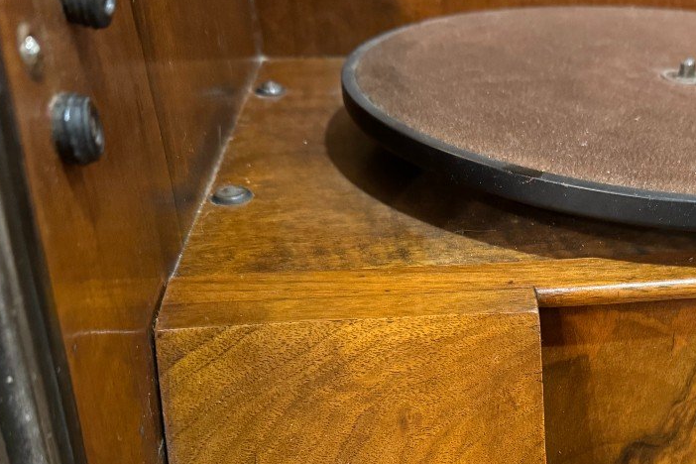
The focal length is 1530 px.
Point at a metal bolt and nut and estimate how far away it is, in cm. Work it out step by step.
Pixel: (76, 128)
Endpoints: (65, 93), (87, 164)
Span in pixels = √((87 − 65)² + (164 − 93)²) = 74 px
Real span ≈ 2.2 cm
Depth = focal length × real span ÷ span in pixels = 1530 × 2.2 ÷ 74 = 45.5 cm
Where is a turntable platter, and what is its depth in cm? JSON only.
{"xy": [695, 122], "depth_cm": 64.9}
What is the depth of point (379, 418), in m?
0.55
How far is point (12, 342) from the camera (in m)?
0.43
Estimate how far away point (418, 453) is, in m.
0.55
